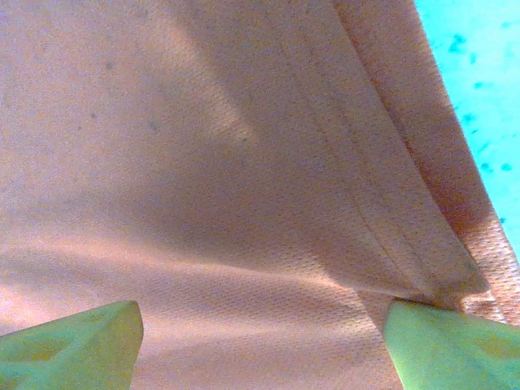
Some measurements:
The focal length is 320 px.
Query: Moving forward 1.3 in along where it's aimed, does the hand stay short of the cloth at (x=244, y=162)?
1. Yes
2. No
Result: 2
